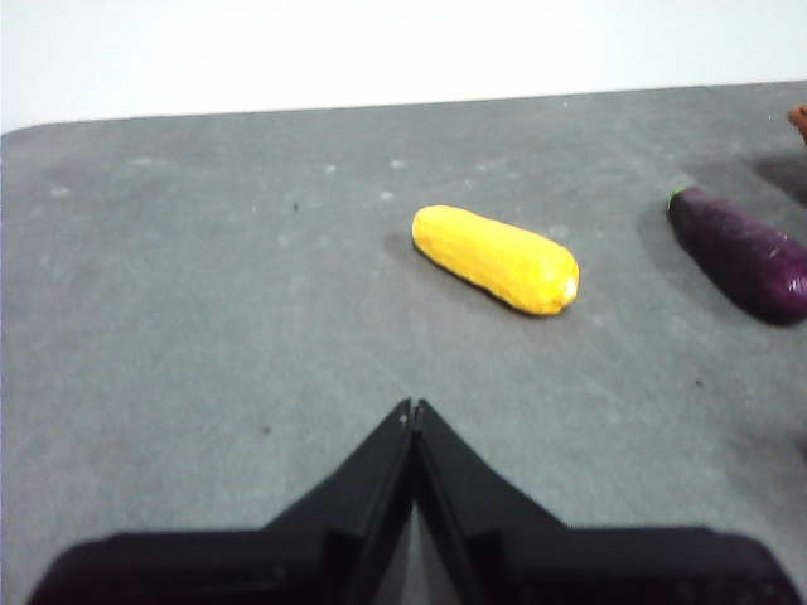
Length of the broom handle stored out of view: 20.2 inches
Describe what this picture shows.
A dark gripper points over a grey surface that holds a lumpy yellow vegetable-like object and a purple eggplant, with part of an orange-brown object at the right edge.
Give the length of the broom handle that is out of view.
The broom handle is 20.2 inches long.
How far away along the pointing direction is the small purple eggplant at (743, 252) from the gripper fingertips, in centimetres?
~22.0 centimetres
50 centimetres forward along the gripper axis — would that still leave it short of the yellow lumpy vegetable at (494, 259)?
nope
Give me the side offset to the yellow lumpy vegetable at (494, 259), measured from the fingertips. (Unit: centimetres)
right: 5.0 centimetres
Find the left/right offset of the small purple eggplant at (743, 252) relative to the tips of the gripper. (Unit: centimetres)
right: 19.9 centimetres
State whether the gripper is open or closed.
It looks closed.
